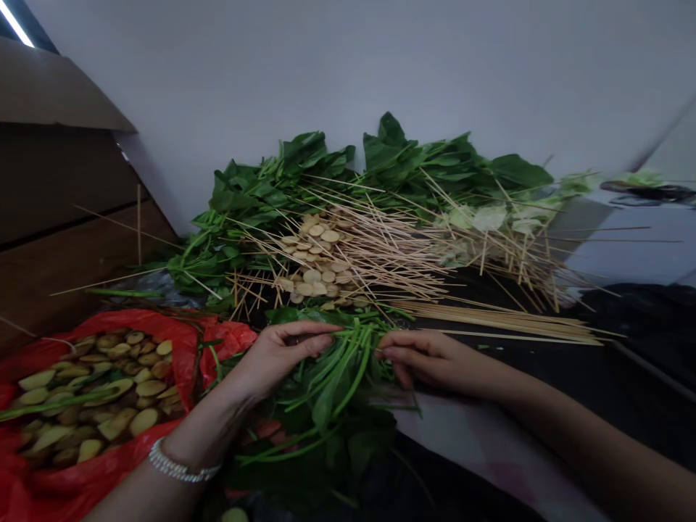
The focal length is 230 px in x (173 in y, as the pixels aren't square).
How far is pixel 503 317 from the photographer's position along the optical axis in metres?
0.411

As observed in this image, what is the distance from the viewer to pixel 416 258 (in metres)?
0.428

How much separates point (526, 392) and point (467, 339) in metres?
0.179

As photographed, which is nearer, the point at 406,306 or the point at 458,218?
the point at 406,306

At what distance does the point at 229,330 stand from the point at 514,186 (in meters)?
0.614

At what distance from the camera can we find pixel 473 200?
50.6 cm

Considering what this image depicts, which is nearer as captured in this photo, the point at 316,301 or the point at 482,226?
the point at 316,301

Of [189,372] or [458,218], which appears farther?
[458,218]

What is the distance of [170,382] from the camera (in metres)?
0.281

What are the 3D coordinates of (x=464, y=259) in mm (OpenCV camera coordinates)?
(280, -3, 582)

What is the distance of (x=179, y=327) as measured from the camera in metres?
0.337

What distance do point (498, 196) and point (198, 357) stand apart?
609 millimetres

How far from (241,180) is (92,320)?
0.414 m

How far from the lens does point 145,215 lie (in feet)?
1.654

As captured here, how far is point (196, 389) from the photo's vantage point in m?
0.259

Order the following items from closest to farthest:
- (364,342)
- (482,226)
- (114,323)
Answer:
(364,342), (114,323), (482,226)

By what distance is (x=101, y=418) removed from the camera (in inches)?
9.32

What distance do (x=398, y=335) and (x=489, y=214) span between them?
394mm

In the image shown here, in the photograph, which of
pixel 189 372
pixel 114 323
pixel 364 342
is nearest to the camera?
pixel 364 342

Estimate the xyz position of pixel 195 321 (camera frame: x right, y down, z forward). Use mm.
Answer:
(-254, 134, 349)

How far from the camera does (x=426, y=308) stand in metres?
0.433

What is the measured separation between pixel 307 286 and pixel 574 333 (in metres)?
0.434

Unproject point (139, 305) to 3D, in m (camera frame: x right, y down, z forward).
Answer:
(-0.374, 0.106, 0.370)
